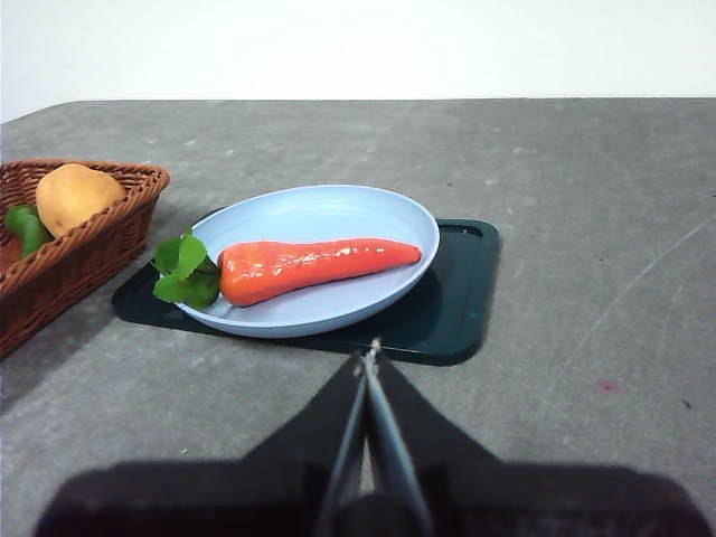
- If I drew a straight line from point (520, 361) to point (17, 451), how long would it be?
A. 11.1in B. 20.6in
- A. 11.1in
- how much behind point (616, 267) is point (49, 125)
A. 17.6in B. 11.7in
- A. 17.6in
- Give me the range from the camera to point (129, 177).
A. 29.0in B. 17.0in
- B. 17.0in
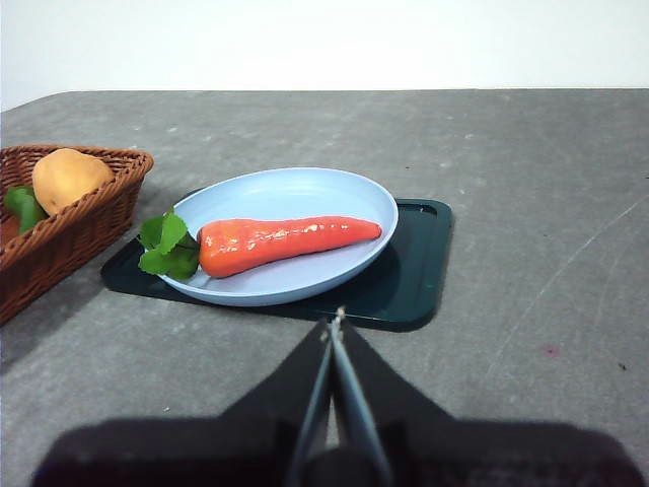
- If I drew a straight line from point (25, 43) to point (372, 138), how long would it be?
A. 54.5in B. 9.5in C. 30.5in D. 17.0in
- C. 30.5in
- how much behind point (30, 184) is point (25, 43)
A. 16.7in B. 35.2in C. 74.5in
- A. 16.7in
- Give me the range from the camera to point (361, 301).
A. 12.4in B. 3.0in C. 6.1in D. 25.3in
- A. 12.4in
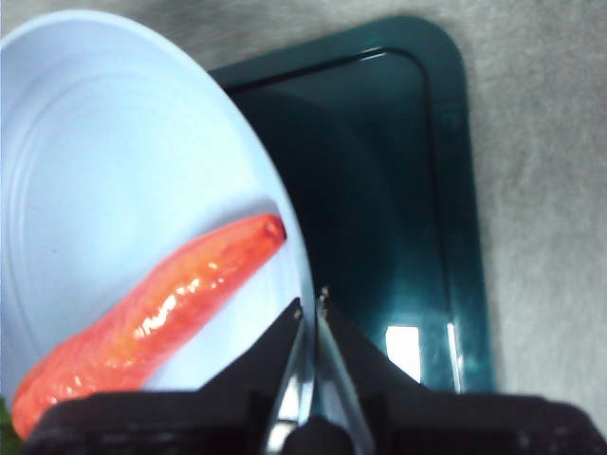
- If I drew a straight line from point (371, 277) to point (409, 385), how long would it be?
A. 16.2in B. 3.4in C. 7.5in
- B. 3.4in
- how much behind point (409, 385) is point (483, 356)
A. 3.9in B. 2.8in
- B. 2.8in
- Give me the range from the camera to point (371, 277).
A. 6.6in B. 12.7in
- A. 6.6in
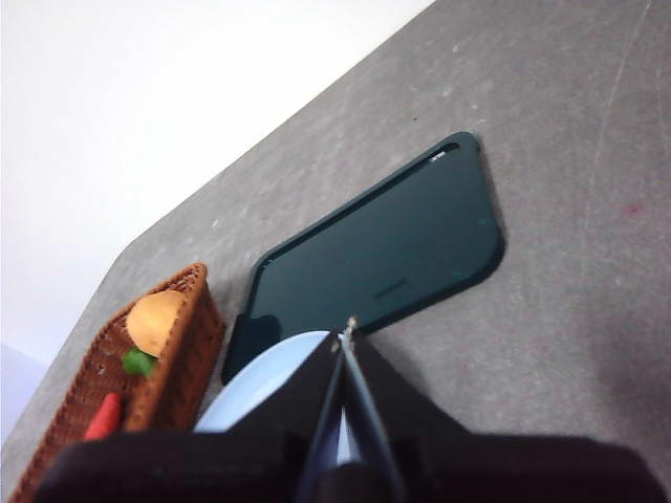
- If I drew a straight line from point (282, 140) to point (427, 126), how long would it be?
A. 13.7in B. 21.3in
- A. 13.7in
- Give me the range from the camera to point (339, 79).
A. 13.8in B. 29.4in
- B. 29.4in
